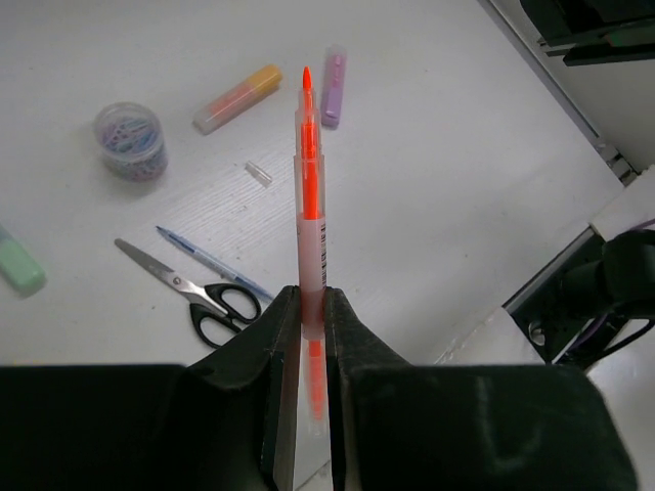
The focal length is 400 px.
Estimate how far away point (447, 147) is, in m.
0.527
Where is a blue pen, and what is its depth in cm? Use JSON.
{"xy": [209, 263], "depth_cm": 40.2}
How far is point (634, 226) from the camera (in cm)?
57.0
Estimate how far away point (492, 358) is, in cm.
45.6
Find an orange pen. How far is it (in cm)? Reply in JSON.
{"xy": [309, 205], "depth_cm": 13.2}
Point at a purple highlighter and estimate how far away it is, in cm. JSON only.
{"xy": [333, 87], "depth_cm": 48.9}
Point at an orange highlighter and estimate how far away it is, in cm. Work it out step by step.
Location: (238, 97)
Edge pixels: (196, 127), (281, 71)
Apparent size = √((281 − 196)² + (127 − 71)²) = 102 px
Physical size ≈ 12.0 cm
Distance from the camera = focal length × physical size ÷ apparent size = 400 × 12.0 ÷ 102 = 47.1 cm
